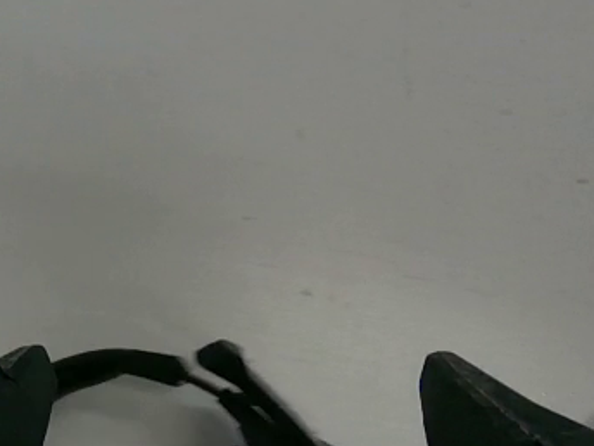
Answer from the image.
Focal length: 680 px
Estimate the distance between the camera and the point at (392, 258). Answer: 347 mm
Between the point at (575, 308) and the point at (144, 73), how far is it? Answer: 253 mm
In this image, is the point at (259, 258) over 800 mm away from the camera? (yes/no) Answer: no
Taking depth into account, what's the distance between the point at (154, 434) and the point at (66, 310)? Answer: 72 mm
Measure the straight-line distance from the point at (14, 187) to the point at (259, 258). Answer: 123 mm
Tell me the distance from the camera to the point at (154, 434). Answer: 308 mm
